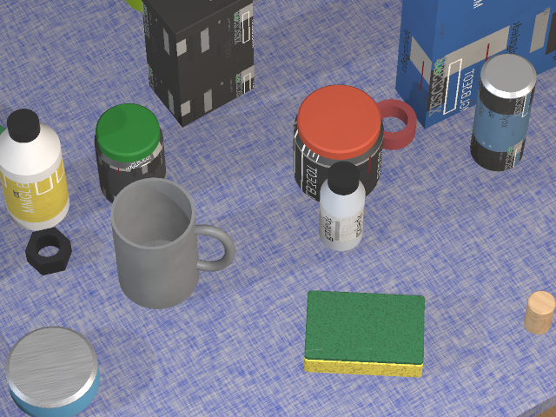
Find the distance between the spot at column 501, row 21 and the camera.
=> 1.95 m
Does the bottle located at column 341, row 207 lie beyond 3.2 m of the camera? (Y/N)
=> N
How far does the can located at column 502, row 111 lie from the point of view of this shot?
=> 1.92 m
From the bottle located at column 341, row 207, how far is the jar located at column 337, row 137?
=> 0.07 m
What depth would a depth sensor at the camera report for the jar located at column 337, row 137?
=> 1.92 m
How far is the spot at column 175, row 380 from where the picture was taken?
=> 1.89 m
